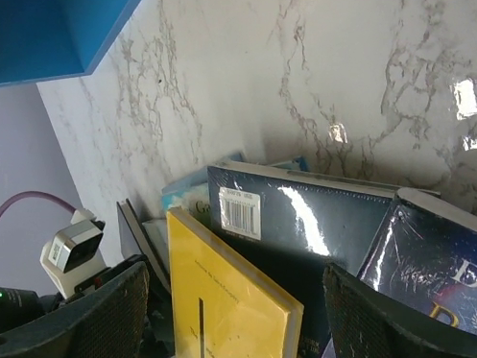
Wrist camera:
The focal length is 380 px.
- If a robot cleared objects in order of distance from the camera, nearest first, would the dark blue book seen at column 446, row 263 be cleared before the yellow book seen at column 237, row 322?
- yes
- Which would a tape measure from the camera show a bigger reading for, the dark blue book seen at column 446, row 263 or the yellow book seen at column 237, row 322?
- the yellow book
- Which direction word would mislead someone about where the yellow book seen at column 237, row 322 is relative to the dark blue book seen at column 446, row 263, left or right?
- right
